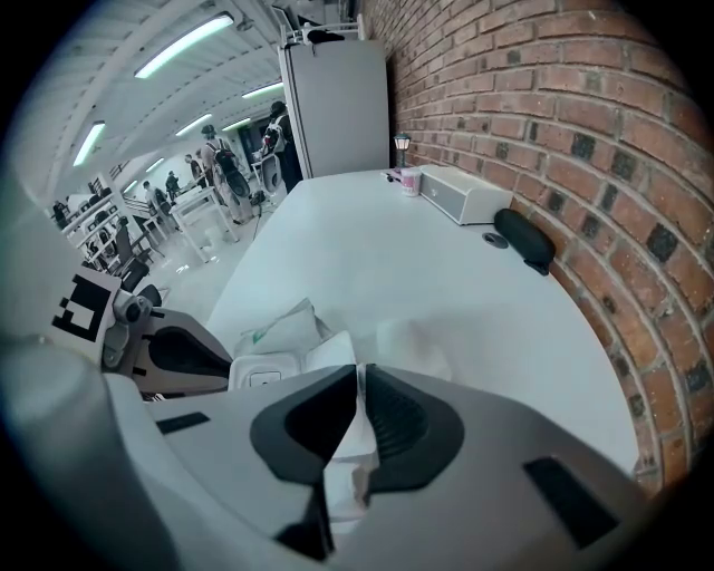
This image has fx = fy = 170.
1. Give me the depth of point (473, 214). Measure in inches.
around 11.9 inches
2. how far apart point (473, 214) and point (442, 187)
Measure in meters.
around 0.101 meters
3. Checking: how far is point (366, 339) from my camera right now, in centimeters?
around 17.9 centimeters
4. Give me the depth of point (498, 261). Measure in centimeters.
around 24.3 centimeters
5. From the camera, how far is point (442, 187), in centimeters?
around 34.2 centimeters
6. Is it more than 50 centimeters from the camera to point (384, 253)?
no
